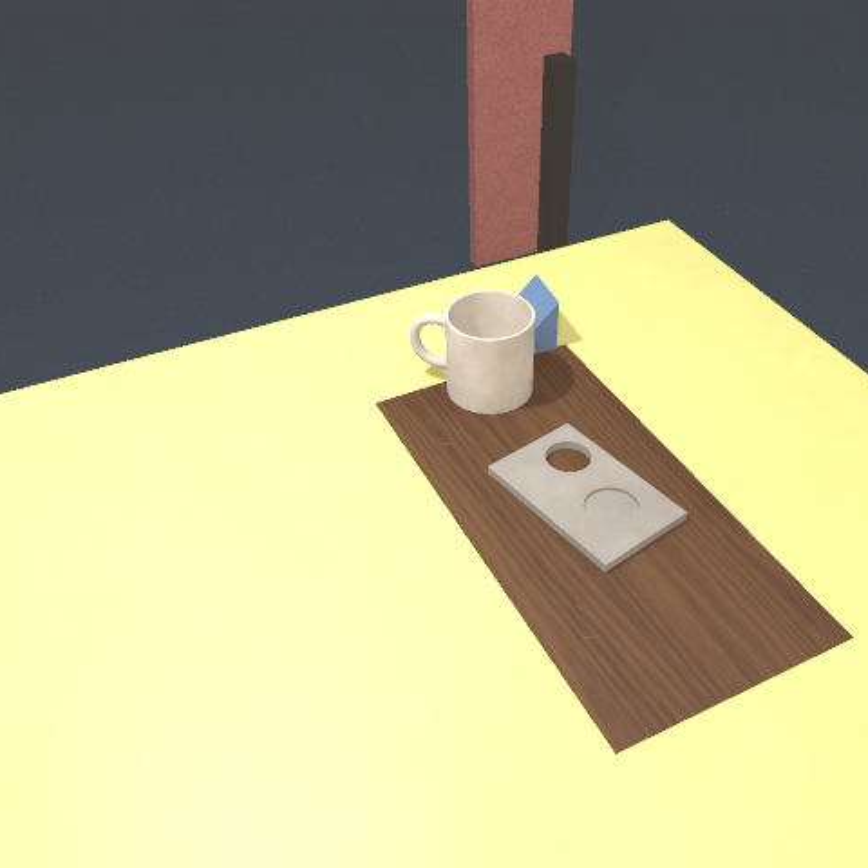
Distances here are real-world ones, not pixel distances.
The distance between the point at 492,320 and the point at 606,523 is 24 centimetres.
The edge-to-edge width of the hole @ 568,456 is 4 centimetres.
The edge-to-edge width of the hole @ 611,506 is 5 centimetres.
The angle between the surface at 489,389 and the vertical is 0 degrees.
